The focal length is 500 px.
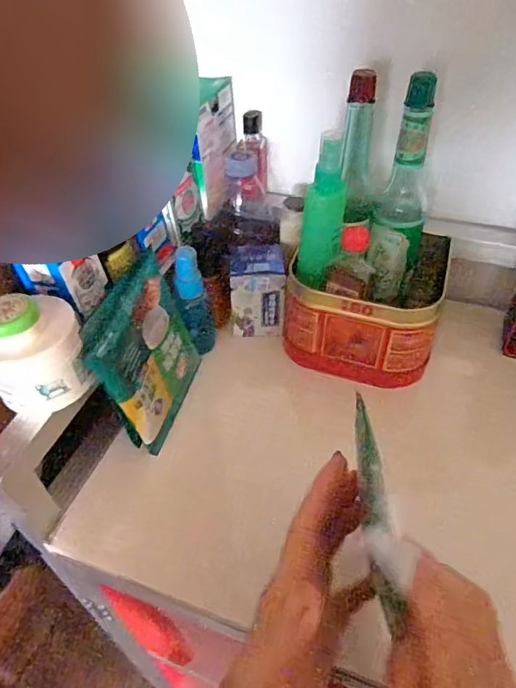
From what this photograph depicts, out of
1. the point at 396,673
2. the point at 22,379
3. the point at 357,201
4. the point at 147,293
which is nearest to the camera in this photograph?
the point at 396,673

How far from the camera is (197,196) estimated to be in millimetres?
503

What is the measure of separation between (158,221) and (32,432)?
0.22 m

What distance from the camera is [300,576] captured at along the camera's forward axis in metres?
0.26

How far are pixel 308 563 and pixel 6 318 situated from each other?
23.7 centimetres

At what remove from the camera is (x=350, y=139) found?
44.5cm

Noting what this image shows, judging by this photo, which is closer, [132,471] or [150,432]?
[150,432]

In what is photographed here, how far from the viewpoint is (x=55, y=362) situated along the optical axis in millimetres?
343

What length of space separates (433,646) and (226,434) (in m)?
0.39

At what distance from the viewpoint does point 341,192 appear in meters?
0.42

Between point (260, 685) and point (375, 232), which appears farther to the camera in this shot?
point (375, 232)

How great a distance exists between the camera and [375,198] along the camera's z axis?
1.536ft

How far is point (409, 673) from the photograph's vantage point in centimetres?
23.1

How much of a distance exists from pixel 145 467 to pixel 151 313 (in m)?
0.22

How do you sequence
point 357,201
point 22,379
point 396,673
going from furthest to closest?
point 357,201
point 22,379
point 396,673

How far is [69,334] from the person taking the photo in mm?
346

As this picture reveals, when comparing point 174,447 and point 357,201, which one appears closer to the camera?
point 357,201

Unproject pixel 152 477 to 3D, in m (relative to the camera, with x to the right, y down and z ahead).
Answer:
(-0.120, 0.151, 0.565)

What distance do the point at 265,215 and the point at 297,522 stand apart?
0.35 metres

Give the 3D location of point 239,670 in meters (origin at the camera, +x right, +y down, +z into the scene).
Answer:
(-0.009, 0.159, 0.243)

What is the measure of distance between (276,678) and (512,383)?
48.4 centimetres

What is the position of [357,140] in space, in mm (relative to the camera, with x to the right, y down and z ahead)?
(88, -181, 447)

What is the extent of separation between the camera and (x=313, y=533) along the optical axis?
267 mm
